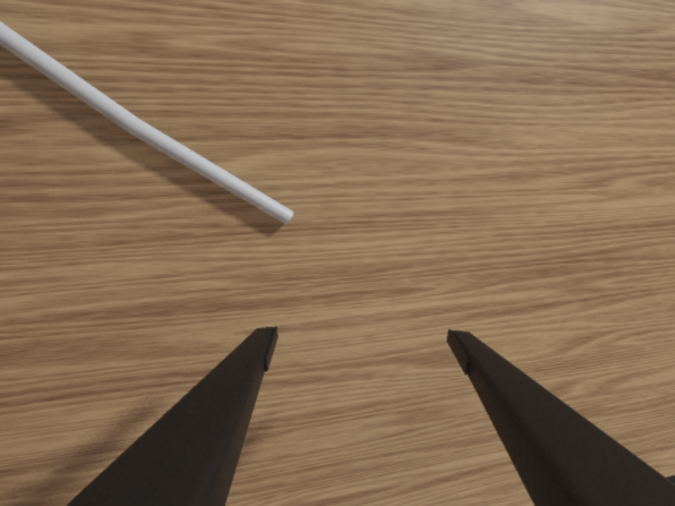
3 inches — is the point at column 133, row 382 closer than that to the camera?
No
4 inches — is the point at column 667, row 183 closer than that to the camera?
No
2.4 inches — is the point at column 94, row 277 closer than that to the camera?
No
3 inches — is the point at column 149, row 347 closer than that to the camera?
No
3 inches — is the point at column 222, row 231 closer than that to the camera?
No
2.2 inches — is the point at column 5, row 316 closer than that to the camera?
No
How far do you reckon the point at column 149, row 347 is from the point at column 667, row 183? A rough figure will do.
11 inches
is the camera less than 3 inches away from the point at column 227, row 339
No
